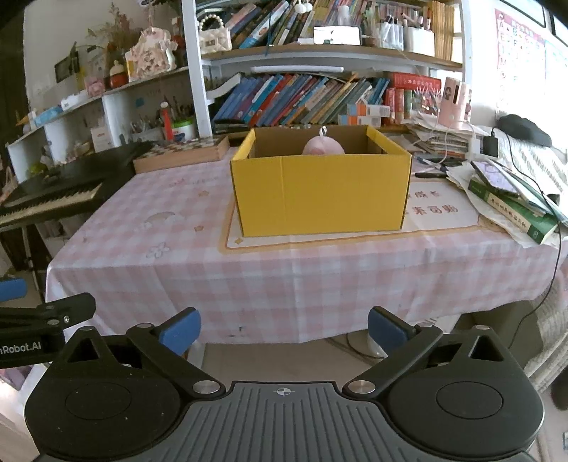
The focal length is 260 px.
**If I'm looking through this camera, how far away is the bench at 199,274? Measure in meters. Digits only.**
0.358

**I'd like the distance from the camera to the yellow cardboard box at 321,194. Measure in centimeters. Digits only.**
34.1

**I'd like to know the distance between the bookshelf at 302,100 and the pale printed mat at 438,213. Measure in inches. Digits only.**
25.3

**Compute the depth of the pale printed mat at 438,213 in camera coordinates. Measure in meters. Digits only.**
0.412

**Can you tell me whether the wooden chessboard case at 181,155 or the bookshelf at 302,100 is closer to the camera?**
wooden chessboard case

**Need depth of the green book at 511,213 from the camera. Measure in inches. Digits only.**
14.5

